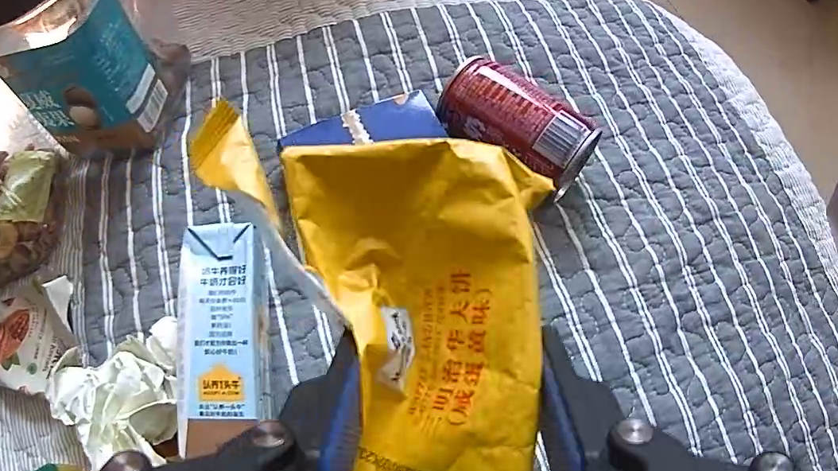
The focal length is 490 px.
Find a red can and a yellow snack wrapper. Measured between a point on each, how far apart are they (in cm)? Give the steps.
Red can: at (490, 101), depth: about 26.3 cm
Yellow snack wrapper: at (414, 234), depth: about 11.7 cm
Gap in the image plane: about 7.5 cm
Depth gap = 26.3 - 11.7 = 14.6 cm
Distance = sqrt(gap in the image plane^2 + depth gap^2) = sqrt(7.5^2 + 14.6^2) = 16.4 cm
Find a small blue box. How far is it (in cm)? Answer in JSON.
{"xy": [405, 115], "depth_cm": 28.0}
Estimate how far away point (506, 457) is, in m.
0.094
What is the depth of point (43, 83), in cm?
19.7
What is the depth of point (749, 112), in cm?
34.1
